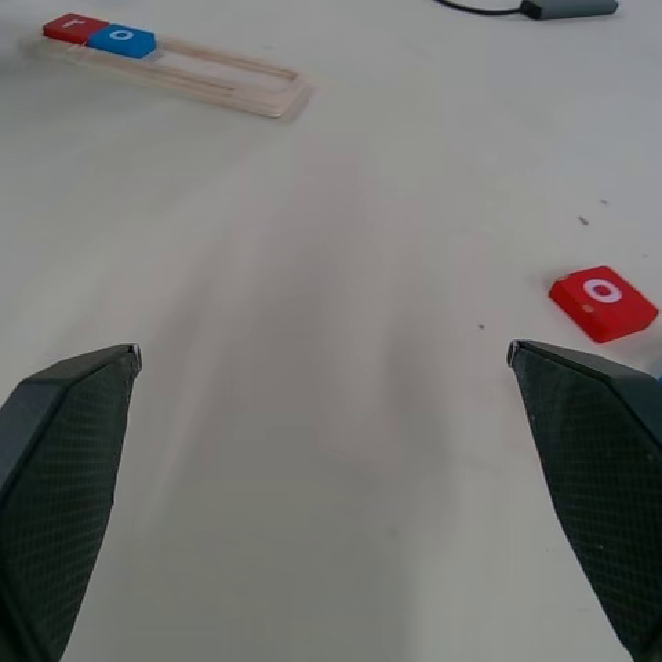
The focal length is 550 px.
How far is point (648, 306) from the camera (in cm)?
21.2
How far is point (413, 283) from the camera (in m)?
0.222
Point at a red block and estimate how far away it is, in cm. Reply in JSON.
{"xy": [602, 302], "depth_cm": 21.2}
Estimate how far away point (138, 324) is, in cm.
18.9
